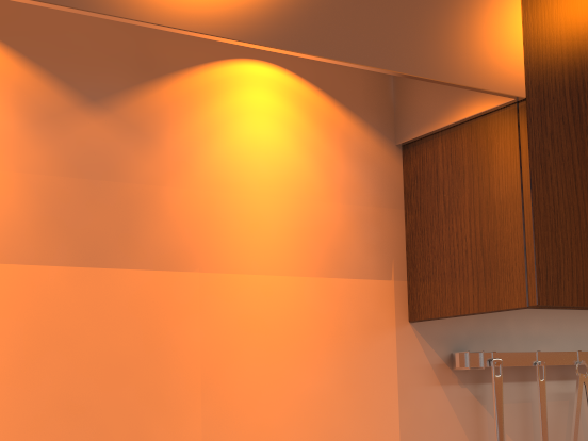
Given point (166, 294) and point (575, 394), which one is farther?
point (575, 394)

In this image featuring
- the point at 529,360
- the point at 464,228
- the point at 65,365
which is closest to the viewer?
the point at 65,365

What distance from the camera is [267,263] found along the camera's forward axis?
1.46 m

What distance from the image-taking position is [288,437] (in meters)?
1.43

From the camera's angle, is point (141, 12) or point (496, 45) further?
point (496, 45)

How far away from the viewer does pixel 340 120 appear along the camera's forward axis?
1577 mm

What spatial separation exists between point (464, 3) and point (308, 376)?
604 millimetres

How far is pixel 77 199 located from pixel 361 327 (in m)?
0.50

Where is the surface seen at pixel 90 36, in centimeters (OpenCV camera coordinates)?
(-29, -26, 138)

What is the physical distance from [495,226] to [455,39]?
0.29m

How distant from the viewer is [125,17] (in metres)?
1.07

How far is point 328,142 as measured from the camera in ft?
5.11

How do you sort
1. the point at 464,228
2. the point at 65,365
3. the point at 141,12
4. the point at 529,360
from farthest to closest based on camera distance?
1. the point at 529,360
2. the point at 464,228
3. the point at 65,365
4. the point at 141,12

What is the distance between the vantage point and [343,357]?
150 centimetres

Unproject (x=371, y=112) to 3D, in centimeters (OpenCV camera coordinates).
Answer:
(13, -18, 161)

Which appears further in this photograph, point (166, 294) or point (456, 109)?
point (456, 109)

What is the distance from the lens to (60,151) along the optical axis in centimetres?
133

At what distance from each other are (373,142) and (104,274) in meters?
0.52

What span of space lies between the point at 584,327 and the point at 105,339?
3.12 ft

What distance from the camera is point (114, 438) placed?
130 centimetres

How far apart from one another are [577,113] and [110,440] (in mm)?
836

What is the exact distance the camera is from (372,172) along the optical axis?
1.59m

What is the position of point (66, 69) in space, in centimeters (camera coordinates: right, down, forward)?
(-31, -21, 136)
